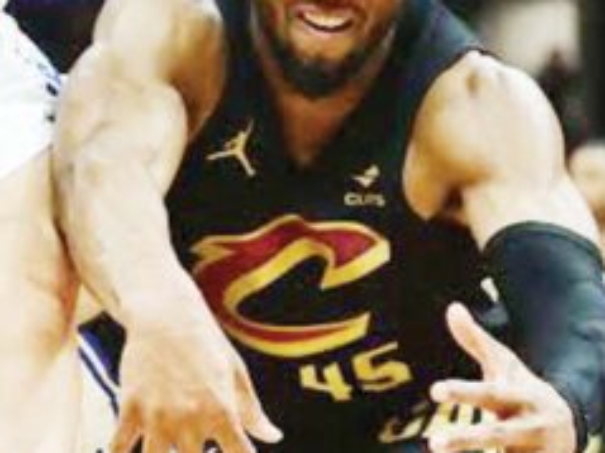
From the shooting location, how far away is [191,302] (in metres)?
3.60

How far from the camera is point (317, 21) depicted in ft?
12.9

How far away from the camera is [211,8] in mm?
4145

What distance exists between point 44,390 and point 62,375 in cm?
5

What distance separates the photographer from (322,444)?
4214 mm

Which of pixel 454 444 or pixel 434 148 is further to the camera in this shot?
pixel 434 148

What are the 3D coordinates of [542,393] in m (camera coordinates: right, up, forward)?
(0.29, -0.20, 3.43)

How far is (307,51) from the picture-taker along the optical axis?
3956mm

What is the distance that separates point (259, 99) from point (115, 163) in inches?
13.3

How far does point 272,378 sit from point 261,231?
227 mm

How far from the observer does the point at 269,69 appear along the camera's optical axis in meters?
4.09

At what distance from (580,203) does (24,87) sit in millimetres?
849

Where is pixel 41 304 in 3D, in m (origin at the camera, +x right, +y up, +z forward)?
(-0.35, -0.10, 3.74)

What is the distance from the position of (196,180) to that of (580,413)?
31.5 inches

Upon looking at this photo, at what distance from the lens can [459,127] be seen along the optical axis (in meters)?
4.01

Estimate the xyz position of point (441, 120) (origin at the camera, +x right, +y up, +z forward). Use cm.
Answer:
(20, 15, 403)

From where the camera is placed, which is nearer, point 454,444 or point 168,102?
point 454,444

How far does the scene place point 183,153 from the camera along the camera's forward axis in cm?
411

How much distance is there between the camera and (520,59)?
19.5 m

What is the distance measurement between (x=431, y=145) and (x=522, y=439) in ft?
2.46
